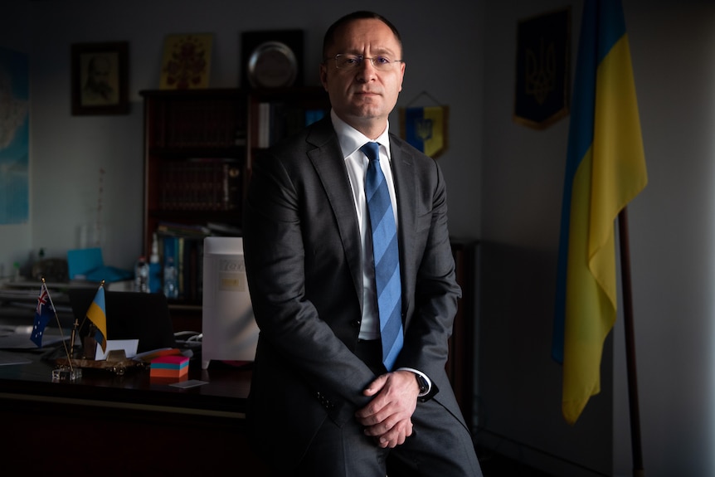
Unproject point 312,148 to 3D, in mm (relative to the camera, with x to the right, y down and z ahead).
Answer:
(-108, -214, 1566)

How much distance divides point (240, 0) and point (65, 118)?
146 centimetres

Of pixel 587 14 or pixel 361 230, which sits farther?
pixel 587 14

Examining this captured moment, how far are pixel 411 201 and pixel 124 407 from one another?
93 cm

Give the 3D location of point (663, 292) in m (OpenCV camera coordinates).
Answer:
(1.32, 0.23, 2.84)

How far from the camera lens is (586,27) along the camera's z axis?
269 centimetres

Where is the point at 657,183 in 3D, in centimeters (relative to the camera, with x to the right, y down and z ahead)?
(130, -24, 285)

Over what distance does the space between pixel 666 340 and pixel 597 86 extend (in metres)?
1.13

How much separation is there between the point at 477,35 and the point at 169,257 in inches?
89.4

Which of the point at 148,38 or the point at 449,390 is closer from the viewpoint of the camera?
the point at 449,390

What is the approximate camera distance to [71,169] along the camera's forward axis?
451 cm

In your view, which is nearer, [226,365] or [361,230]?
[361,230]

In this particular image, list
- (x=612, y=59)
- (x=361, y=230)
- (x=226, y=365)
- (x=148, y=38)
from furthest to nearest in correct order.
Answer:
(x=148, y=38)
(x=612, y=59)
(x=226, y=365)
(x=361, y=230)

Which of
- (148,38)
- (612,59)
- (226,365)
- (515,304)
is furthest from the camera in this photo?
(148,38)

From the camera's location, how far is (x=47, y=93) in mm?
4531

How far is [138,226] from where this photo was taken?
439cm

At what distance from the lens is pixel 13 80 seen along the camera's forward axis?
4352 millimetres

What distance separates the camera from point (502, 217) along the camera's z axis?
3625 mm

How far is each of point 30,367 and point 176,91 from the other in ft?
7.59

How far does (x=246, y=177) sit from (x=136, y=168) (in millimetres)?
954

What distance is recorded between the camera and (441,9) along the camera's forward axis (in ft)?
12.7

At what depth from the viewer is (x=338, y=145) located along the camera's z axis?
1.59 meters

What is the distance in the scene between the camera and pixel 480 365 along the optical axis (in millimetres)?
3797
